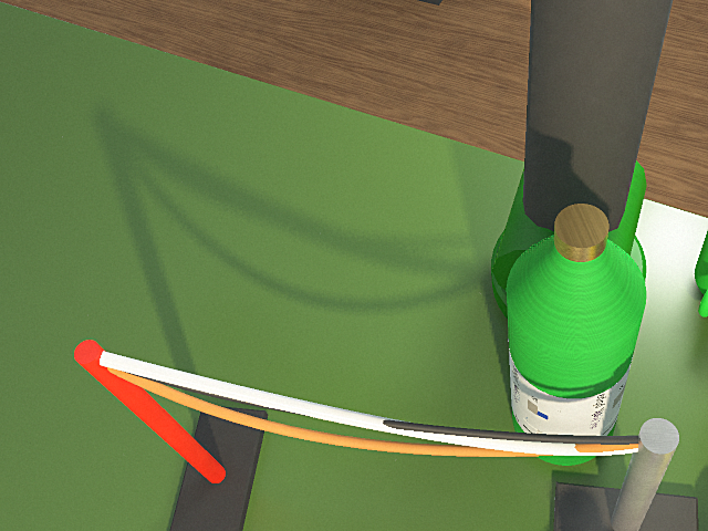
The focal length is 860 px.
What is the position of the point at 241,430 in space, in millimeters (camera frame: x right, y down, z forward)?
(-102, 151, 782)

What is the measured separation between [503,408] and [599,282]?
28.4 cm

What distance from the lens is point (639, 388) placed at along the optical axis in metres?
0.75

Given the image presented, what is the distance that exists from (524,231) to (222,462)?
1.103 feet

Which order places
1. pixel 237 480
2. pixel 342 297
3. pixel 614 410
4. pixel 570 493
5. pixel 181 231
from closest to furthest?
pixel 614 410 < pixel 570 493 < pixel 237 480 < pixel 342 297 < pixel 181 231

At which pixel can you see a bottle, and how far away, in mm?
(572, 330), 525 mm

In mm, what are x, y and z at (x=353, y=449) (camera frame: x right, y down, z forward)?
(-1, 165, 771)

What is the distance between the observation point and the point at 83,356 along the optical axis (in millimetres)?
539

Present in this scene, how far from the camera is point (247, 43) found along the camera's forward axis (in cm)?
202.6

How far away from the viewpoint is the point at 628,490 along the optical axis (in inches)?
23.03

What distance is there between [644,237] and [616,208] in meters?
0.19

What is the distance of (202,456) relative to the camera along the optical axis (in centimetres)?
71.2

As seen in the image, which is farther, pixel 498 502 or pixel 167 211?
pixel 167 211

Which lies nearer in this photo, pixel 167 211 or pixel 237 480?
pixel 237 480

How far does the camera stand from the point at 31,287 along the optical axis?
92.5 centimetres

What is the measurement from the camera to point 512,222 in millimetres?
715

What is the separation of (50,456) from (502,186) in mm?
519

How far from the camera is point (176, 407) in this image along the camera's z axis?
822 millimetres
